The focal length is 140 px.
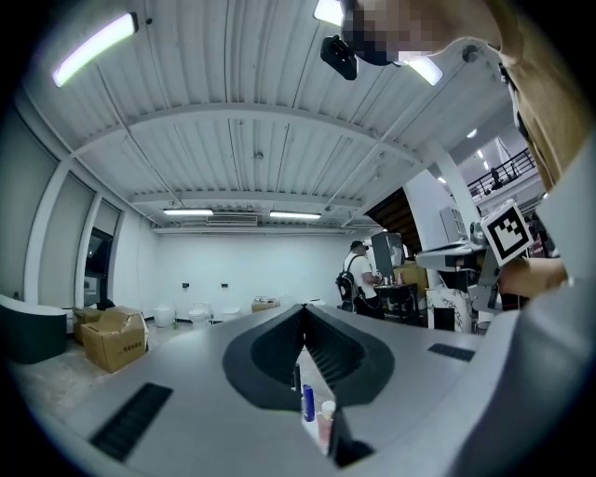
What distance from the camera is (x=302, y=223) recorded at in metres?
4.327

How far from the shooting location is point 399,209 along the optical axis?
302.7 cm

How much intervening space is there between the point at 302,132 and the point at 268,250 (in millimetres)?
3038

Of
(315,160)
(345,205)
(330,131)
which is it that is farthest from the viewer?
(345,205)

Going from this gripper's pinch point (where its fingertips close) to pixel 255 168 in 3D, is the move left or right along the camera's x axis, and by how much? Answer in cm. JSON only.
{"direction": "left", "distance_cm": 73.9}

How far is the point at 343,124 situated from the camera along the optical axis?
1324 millimetres

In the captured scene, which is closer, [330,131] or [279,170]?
[330,131]

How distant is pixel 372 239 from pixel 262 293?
10.268ft

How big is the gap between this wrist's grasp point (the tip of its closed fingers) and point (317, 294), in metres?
4.099

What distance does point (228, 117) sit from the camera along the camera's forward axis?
3.453ft

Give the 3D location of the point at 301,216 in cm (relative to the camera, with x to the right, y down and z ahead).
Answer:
(-0.2, -44.1, 306.4)

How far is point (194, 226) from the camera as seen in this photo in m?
3.140

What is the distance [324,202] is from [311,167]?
930mm

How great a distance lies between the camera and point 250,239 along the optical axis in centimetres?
384.5

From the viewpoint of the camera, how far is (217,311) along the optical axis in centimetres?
304.1

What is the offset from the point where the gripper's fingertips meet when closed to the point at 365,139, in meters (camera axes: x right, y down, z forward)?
(0.774, -1.244, 1.319)

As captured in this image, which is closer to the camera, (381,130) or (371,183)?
(381,130)

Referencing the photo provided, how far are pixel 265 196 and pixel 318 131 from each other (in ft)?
5.010

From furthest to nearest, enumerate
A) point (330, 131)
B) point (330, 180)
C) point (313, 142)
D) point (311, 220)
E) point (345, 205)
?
point (311, 220) → point (345, 205) → point (330, 180) → point (313, 142) → point (330, 131)

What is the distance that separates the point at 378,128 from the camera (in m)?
1.447

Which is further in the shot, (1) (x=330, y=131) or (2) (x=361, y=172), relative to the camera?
(2) (x=361, y=172)

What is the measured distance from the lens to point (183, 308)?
2.800m

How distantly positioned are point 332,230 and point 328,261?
958mm

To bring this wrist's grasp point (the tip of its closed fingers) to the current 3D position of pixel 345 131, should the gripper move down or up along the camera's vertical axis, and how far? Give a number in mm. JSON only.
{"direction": "up", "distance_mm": 1245}

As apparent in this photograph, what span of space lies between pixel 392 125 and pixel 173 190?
3.727m

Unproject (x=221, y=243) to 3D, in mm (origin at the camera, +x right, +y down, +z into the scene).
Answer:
(-2225, 195, 3591)

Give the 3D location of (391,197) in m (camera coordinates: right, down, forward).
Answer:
(2.047, -0.879, 2.819)
